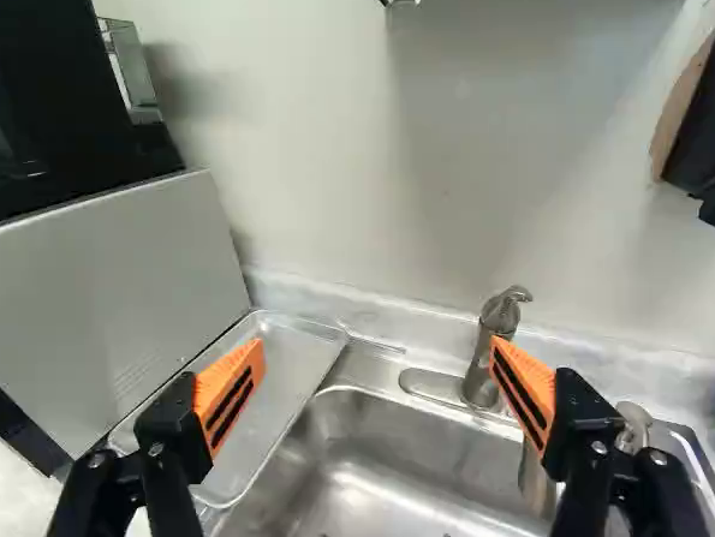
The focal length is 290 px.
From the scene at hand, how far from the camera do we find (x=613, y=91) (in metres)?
0.293

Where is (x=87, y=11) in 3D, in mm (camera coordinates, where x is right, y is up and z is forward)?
(-295, 281, 321)

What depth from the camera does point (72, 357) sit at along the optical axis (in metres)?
0.352

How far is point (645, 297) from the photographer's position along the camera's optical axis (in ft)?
1.202

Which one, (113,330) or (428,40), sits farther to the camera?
(113,330)

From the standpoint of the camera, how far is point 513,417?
0.397 m

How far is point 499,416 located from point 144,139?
64.1cm

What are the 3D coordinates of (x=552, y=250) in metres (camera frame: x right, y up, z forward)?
(0.280, 0.026, 0.390)

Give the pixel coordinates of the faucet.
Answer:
[487,341]

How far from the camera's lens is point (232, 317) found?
0.583 m

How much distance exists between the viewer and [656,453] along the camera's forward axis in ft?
0.292

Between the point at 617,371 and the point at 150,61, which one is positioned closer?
the point at 617,371

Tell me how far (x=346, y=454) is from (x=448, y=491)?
0.617ft

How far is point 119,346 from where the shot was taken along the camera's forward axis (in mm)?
400

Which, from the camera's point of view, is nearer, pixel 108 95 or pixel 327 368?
pixel 108 95

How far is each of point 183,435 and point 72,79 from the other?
1.397ft

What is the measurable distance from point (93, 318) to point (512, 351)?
466mm

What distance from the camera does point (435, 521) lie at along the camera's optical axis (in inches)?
17.67
